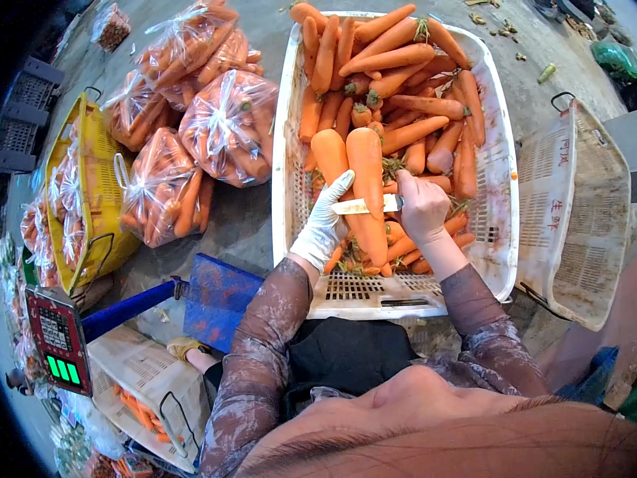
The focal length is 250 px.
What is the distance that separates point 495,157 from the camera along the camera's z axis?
0.412 metres

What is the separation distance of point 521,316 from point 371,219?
88.1cm

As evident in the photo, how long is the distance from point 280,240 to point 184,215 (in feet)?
1.206

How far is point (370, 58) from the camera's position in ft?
1.280

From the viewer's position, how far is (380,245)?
33.7cm

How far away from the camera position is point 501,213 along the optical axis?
0.406 metres

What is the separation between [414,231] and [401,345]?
0.193 metres

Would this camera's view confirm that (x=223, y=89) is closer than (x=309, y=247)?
No

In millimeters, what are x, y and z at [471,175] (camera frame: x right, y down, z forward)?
(365, -158, 494)

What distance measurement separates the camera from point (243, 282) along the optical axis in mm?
700

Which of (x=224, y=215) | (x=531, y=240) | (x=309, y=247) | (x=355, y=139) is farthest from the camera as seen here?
(x=224, y=215)

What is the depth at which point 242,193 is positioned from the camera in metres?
0.762

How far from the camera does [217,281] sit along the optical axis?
699 millimetres

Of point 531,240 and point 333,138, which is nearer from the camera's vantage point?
point 333,138

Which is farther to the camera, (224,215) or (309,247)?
(224,215)

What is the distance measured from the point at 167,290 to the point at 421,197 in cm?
74.5

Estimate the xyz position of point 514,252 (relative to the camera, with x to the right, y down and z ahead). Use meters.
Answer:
(0.385, 0.024, 0.371)

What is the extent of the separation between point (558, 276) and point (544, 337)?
0.298 metres

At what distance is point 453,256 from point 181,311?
0.925 meters

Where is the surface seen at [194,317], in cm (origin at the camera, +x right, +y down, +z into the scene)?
(-42.1, 25.3, 71.2)

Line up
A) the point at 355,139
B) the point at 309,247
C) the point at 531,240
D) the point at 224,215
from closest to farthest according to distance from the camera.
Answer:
1. the point at 355,139
2. the point at 309,247
3. the point at 531,240
4. the point at 224,215

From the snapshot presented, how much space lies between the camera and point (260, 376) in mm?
271

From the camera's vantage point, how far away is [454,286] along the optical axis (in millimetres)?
344
